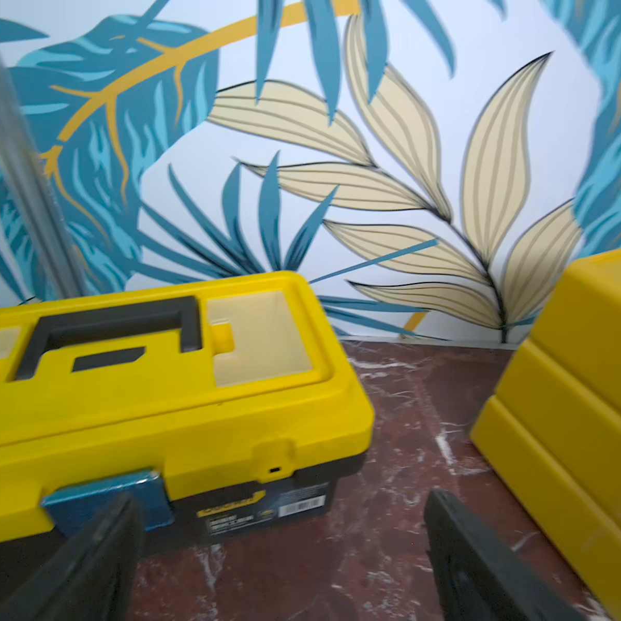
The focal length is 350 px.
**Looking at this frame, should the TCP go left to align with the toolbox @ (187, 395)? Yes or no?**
yes

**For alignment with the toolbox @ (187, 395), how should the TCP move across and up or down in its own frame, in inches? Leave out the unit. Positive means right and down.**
[-2.4, 2.4]

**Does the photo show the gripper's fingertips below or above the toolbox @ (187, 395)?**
below

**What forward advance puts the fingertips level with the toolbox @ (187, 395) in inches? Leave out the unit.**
4.5

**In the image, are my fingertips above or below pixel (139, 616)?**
above

